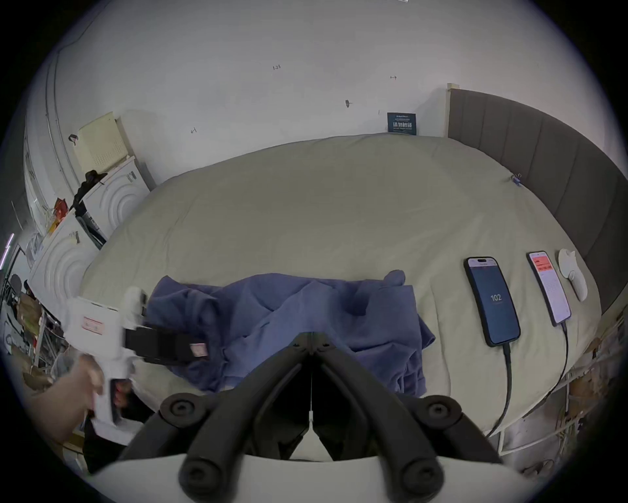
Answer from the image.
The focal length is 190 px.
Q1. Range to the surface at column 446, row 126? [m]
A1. 0.723

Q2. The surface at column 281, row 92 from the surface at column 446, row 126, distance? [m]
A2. 0.943

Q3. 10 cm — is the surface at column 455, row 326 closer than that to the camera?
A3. no

